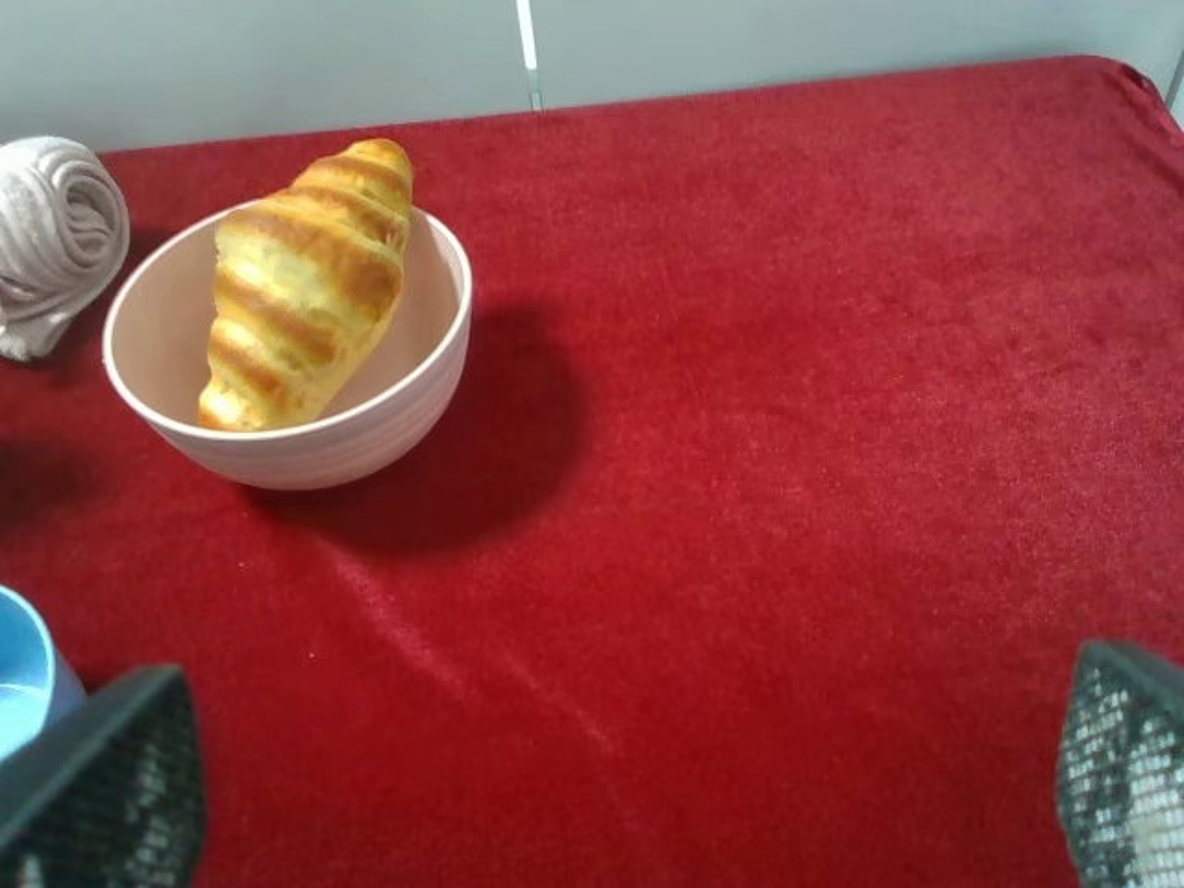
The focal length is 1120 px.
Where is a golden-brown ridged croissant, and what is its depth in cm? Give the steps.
Position in the image: (309, 258)
Opposite edges: (215, 275), (401, 294)
Size in pixels = sqrt((401 - 215)^2 + (294 - 275)^2) = 187 px
True size: about 7.3 cm
Depth = focal length * true size / size in pixels = 1120 * 7.3 / 187 = 43.7 cm
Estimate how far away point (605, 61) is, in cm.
68.9
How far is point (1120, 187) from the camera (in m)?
0.596
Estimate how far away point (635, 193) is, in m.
0.616
